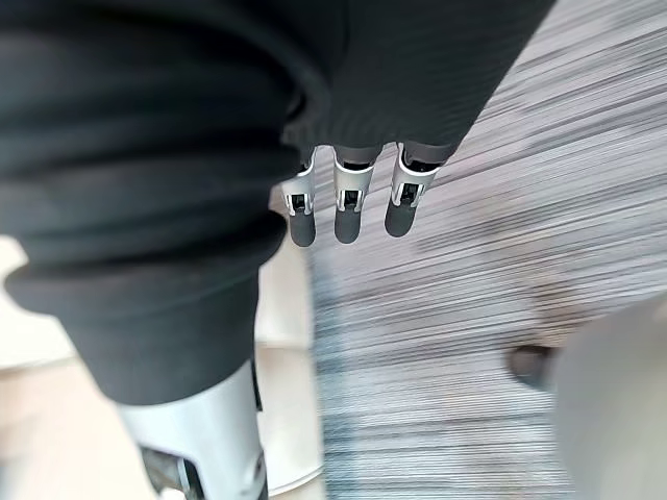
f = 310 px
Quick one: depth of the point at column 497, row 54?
About 6.2 centimeters from the camera.

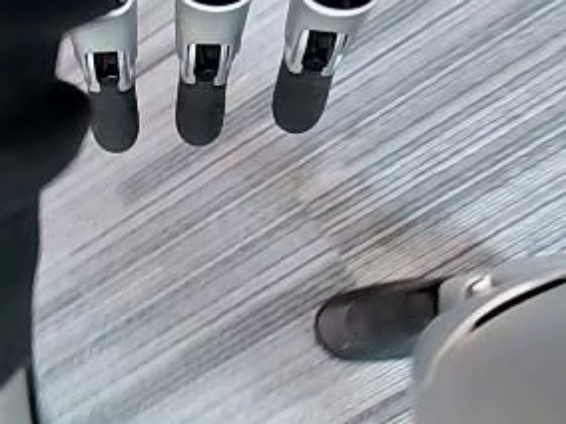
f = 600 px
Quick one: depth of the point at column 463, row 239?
About 58.0 centimeters from the camera.

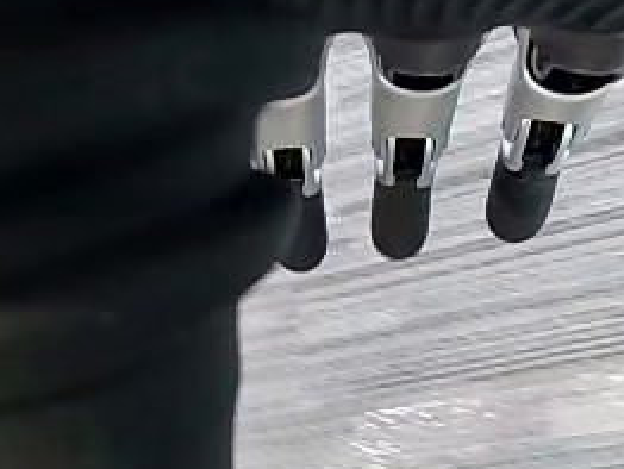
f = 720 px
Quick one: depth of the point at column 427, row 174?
About 17.7 centimeters from the camera.

